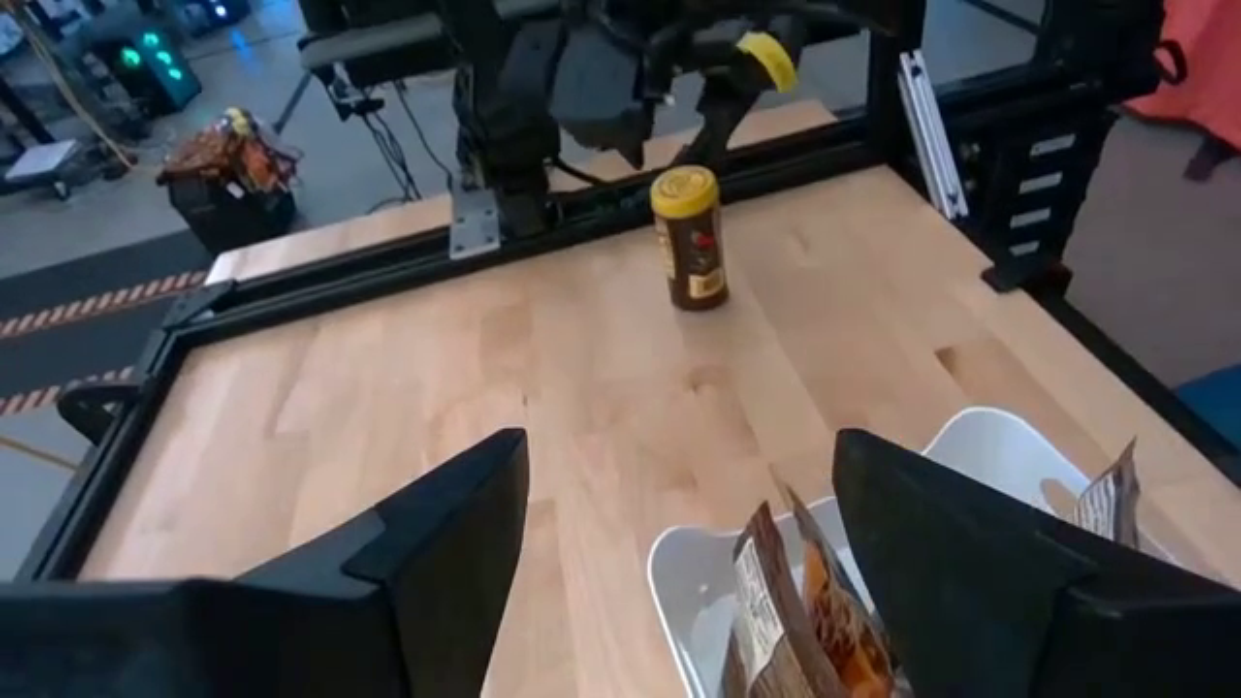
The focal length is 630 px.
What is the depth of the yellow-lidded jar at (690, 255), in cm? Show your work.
Actual size ≈ 11.1 cm
Edges: (682, 168), (695, 309)
Apparent size = sqrt((695 - 682)^2 + (309 - 168)^2) = 142 px
Distance from the camera = focal length * actual size / apparent size = 630 * 11.1 / 142 = 49.2 cm
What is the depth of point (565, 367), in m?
0.50
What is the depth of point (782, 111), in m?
0.71
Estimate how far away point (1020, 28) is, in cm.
263.0
